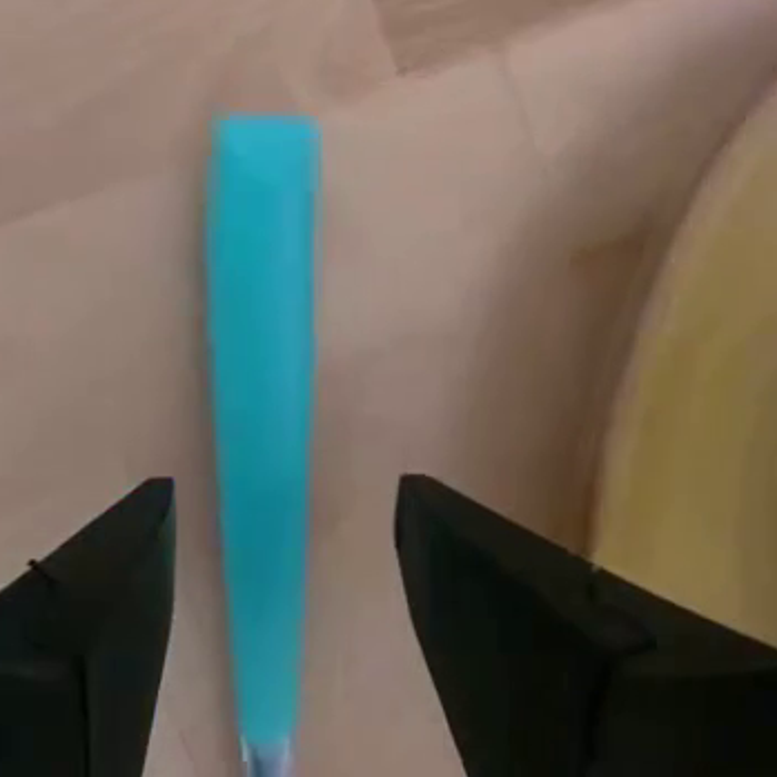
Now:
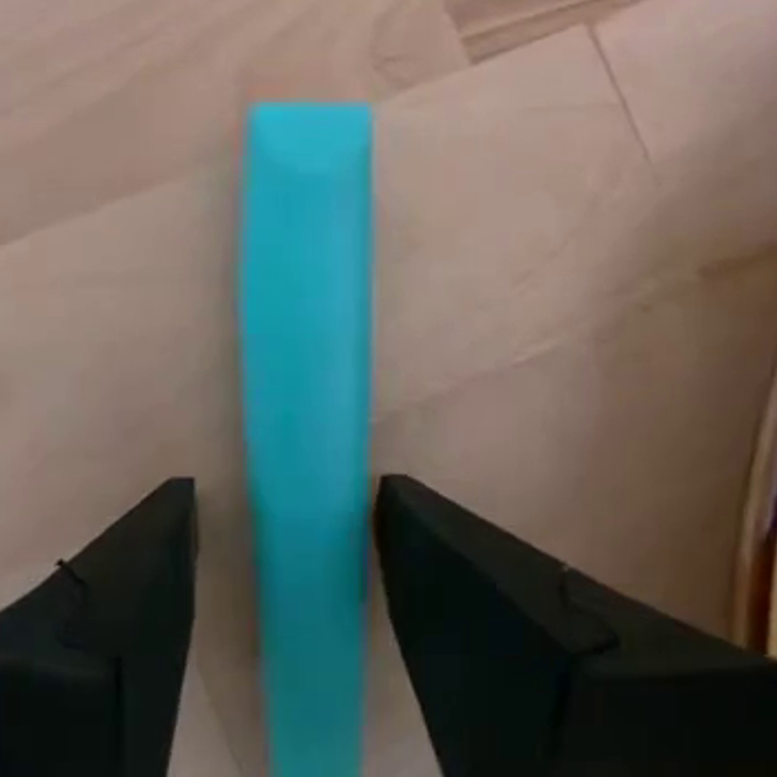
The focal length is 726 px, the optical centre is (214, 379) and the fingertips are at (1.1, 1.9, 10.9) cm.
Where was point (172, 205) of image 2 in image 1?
[149, 199]
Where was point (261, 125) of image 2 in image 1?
[226, 135]
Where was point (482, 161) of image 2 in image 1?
[405, 158]
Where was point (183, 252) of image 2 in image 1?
[159, 236]
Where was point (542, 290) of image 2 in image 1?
[451, 270]
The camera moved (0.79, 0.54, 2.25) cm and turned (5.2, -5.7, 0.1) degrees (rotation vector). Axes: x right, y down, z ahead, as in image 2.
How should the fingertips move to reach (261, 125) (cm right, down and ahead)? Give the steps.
Same point in image 1: (226, 135)
Lens distortion: small
With the camera's turn undone = (226, 135) rotated by (-5.2, 5.7, -0.1) degrees = (297, 205)
Disparity in y = 205 − 125 = 80 px
Pixels from centre = 205 − 379 = -174 px
Depth = (focal length × move down − pixels from centre × move ahead) / disparity = (726 × 0.54 − (-174) × 2.25) / 80 = (392.04 − (-391.5)) / 80 = 783.54 / 80 = 9.8 cm
Right of the camera = (x − centre x) × depth / focal length = (261 − 214) × 9.8 / 726 = 0.6 cm
Down from the camera = (y − centre y) × depth / focal length = (125 − 379) × 9.8 / 726 = -3.4 cm
From the fingertips = (right, down, depth) − fingertips = (0.6, -3.4, 9.8) − (1.1, 1.9, 10.9) = (-0.5, -5.3, -1.1) cm
Between the fingers? no
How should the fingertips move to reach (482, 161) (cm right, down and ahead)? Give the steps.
Same point in image 1: (405, 158)
Lens distortion: small
With the camera's turn undone = (405, 158) rotated by (-5.2, 5.7, -0.1) degrees = (479, 222)
Disparity in y = 222 − 161 = 61 px
Pixels from centre = 222 − 379 = -157 px
Depth = (focal length × move down − pixels from centre × move ahead) / disparity = (726 × 0.54 − (-157) × 2.25) / 61 = (392.04 − (-353.25)) / 61 = 745.29 / 61 = 12.2 cm
Right of the camera = (x − centre x) × depth / focal length = (482 − 214) × 12.2 / 726 = 4.5 cm
Down from the camera = (y − centre y) × depth / focal length = (161 − 379) × 12.2 / 726 = -3.7 cm
From the fingertips = (right, down, depth) − fingertips = (4.5, -3.7, 12.2) − (1.1, 1.9, 10.9) = (3.4, -5.6, 1.3) cm
Between the fingers? no
